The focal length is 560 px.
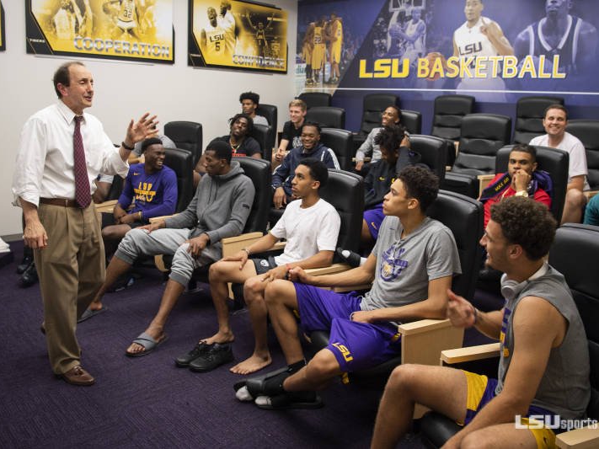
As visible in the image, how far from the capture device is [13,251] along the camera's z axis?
5.07 metres

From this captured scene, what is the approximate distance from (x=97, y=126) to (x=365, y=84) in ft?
17.9

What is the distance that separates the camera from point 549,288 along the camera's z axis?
62.2 inches

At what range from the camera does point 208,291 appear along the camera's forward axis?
4134 mm

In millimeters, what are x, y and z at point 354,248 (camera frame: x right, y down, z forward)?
(303, 135, 3069)

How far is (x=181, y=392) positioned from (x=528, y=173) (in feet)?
7.82

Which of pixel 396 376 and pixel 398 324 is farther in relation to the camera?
pixel 398 324

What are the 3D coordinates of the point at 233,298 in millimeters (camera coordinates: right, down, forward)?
(-389, 439, 3300)

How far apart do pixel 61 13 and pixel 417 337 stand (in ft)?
17.2

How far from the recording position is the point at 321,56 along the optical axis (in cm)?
813

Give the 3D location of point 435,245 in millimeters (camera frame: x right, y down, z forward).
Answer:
(561, 87, 2280)

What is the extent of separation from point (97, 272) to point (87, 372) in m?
0.51

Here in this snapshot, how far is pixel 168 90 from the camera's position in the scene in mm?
6767

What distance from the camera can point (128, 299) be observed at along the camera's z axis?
12.9 ft

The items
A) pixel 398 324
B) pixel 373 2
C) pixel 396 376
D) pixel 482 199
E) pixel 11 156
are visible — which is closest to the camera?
pixel 396 376

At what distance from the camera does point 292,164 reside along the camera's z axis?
464cm

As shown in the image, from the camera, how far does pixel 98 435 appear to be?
232 centimetres

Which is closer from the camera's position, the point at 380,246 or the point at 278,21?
the point at 380,246

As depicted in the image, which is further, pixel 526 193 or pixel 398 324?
pixel 526 193

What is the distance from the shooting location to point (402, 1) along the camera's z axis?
23.4 feet

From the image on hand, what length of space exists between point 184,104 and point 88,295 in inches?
174

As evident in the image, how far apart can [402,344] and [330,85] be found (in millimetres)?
6522

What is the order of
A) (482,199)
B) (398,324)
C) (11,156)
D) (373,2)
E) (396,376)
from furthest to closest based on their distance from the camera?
1. (373,2)
2. (11,156)
3. (482,199)
4. (398,324)
5. (396,376)
